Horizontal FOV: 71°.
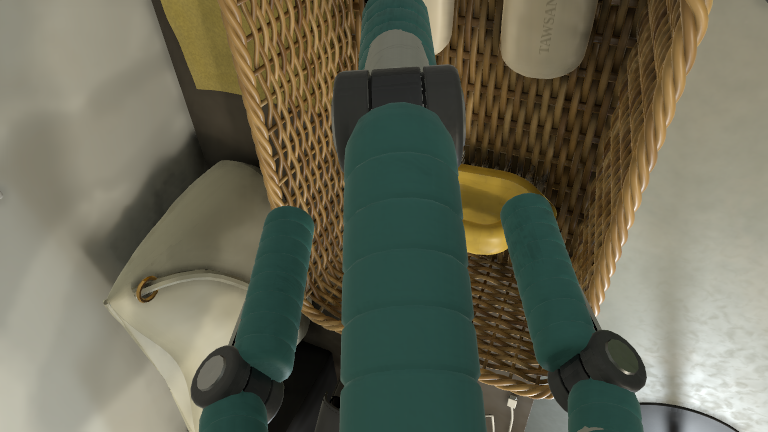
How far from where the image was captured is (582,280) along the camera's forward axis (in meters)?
0.40

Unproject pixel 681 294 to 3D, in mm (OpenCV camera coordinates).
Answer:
(621, 164, 1134)

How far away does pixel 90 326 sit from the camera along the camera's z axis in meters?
0.55

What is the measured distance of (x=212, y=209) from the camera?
54.2cm

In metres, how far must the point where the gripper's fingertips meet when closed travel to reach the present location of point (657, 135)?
0.18

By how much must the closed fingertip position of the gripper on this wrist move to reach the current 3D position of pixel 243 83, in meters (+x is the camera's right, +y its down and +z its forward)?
(-0.093, -0.076, 0.209)

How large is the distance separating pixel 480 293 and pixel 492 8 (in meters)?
0.26

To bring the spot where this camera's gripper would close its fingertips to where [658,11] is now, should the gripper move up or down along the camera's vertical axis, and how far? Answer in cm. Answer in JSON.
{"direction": "up", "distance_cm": 10.0}

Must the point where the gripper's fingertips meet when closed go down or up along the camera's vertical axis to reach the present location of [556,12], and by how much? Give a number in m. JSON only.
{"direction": "up", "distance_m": 0.116}

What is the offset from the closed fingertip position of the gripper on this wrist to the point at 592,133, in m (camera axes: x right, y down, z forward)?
(0.150, -0.054, 0.271)

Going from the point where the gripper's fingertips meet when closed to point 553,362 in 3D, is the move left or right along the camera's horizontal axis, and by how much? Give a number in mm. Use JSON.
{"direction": "right", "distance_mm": 32}

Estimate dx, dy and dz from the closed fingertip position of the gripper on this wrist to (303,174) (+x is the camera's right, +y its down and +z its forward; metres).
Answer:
(-0.070, -0.026, 0.303)

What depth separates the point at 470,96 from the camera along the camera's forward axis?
0.43m

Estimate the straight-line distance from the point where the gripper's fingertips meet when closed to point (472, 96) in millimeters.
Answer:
313

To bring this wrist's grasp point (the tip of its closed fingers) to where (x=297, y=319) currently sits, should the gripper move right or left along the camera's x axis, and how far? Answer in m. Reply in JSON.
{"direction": "left", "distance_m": 0.025}

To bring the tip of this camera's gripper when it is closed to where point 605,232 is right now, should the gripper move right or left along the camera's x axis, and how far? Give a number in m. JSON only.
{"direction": "right", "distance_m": 0.129}

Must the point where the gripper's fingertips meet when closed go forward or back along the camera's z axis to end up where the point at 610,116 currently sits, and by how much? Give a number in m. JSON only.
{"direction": "forward", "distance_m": 0.260}

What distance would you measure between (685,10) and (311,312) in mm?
382

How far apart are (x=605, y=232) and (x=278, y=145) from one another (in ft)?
0.75

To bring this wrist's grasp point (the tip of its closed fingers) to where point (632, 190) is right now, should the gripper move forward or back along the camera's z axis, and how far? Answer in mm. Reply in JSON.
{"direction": "forward", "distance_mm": 148}
